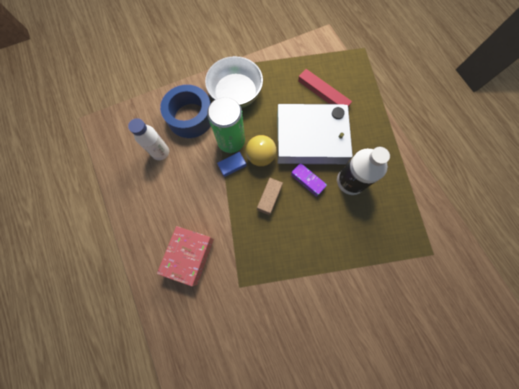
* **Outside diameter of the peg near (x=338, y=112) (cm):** 3
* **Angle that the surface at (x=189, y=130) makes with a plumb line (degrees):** 1
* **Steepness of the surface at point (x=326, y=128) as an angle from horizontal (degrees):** 0
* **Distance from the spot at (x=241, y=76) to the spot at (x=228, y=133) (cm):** 22
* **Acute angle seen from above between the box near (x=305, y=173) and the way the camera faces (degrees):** 47
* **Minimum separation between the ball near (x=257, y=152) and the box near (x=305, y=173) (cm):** 5
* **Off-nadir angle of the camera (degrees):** 15
